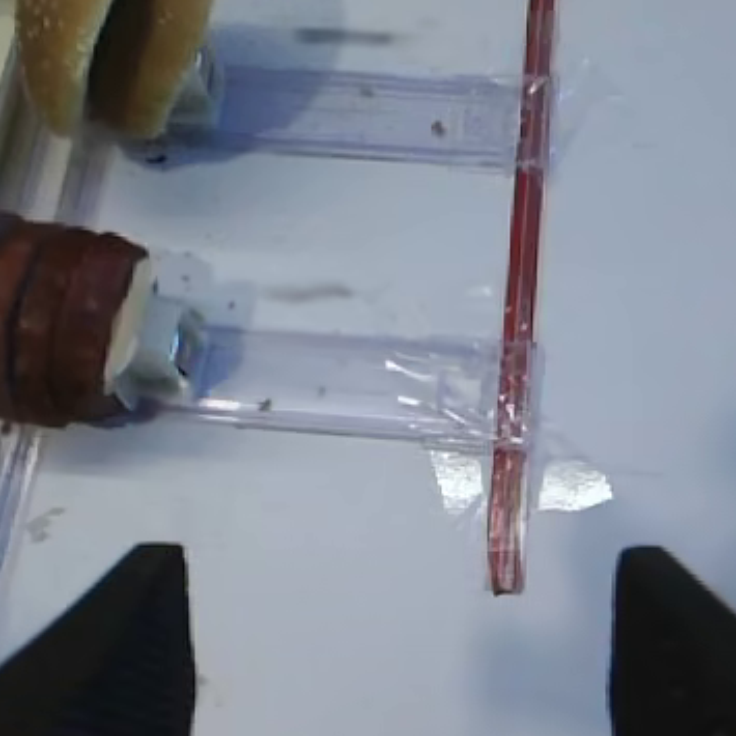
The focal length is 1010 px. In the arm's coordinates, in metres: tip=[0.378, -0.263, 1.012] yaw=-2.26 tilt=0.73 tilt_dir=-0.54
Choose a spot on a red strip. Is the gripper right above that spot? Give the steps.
Red strip: at (506, 525)
Where the gripper would land: (486, 675)
Offset right in the image: about 0.008 m
Offset up in the image: about 0.047 m
Image right, in the arm's axes = (cos(yaw), sin(yaw)) = (cos(-2.26), sin(-2.26)) = (-0.636, -0.772)
Image up, in the arm's axes = (-sin(yaw), cos(yaw)) = (0.772, -0.636)
Move = offset right * image right + offset up * image up = 0.008 * (-0.636, -0.772) + 0.047 * (0.772, -0.636) = (0.031, -0.036) m
New position = tip + move = (0.378, -0.263) + (0.031, -0.036) = (0.409, -0.299) m
Distance to move = sqrt(0.031^2 + (-0.036)^2) = 0.048 m
Lined up (within 0.02 m)? 0.048 >= 0.02, so no
